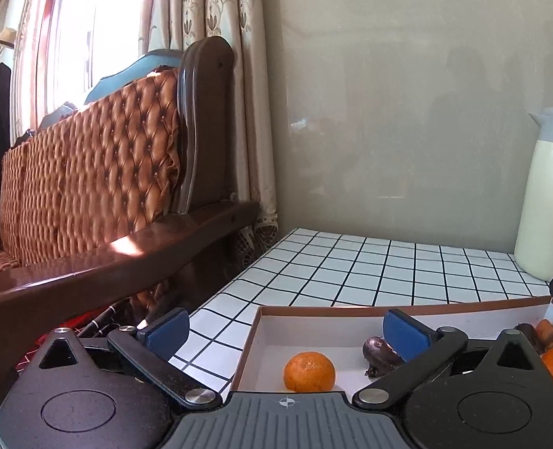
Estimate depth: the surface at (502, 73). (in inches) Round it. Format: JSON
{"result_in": 14}
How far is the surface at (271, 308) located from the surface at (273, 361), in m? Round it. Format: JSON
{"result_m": 0.05}
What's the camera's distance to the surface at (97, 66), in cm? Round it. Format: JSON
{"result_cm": 98}
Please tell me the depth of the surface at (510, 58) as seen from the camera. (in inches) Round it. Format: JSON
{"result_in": 14}
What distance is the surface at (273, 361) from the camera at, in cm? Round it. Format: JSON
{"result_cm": 24}
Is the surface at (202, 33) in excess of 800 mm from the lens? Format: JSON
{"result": false}
